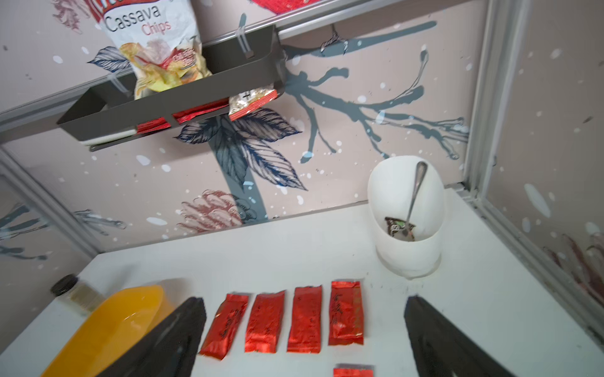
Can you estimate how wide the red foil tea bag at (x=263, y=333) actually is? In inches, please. 2.3 in.
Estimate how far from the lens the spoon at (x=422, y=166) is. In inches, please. 14.1 in.
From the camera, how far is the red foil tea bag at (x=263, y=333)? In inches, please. 14.1 in.
